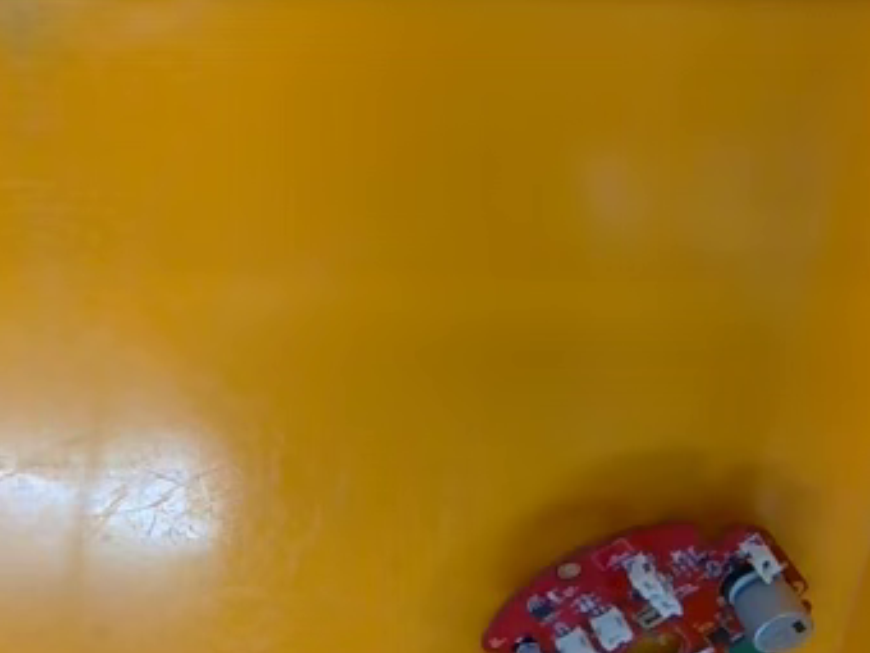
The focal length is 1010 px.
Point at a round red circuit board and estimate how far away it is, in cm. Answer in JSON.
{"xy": [646, 623], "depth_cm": 27.0}
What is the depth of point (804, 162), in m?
0.23
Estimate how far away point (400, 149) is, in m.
0.23
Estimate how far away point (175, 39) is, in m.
0.22
